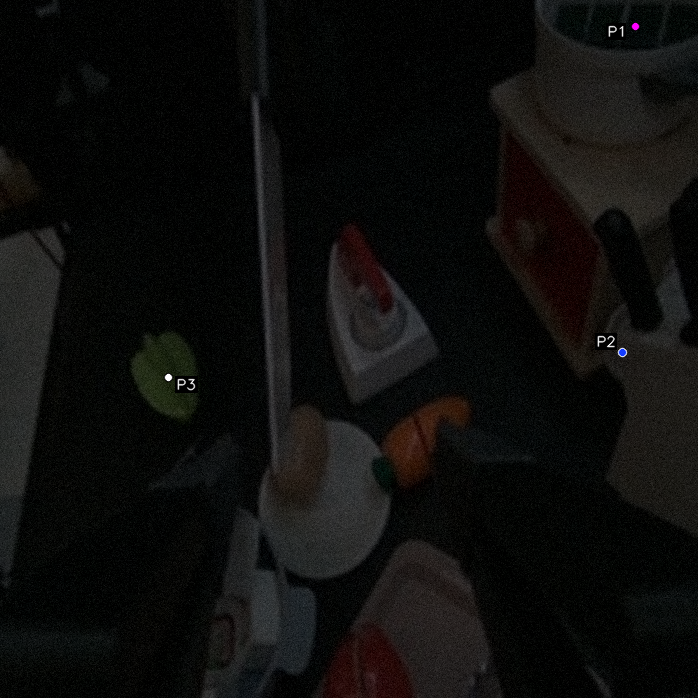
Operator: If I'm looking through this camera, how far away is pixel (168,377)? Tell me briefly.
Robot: 18.1 inches, roughly.
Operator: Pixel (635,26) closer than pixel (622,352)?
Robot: No.
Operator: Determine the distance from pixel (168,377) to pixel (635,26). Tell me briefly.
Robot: 15.4 inches
